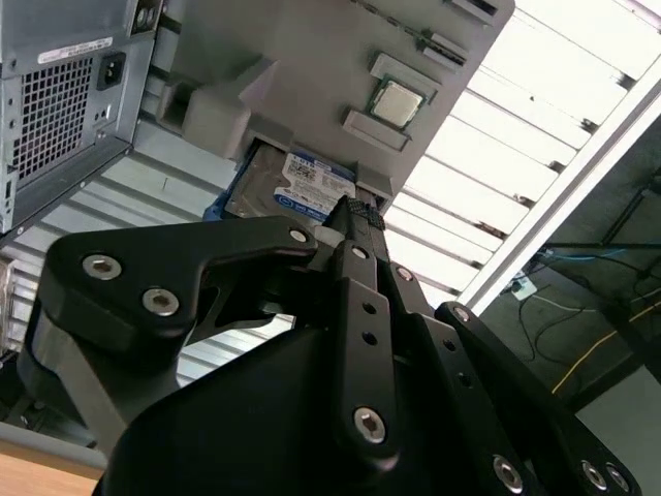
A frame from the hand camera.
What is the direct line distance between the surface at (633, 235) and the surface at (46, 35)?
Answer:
157.5 cm.
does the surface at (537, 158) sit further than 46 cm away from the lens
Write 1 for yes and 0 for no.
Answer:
0
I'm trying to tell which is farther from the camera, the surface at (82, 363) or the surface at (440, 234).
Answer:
The surface at (440, 234).
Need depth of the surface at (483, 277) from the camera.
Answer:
43.1 cm.
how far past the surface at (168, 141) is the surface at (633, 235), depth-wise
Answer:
93.6 cm.
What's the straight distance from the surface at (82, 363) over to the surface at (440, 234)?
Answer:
37.3 cm.
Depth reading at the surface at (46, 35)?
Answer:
19.2 cm.
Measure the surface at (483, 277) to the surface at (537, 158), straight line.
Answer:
13.3 cm.
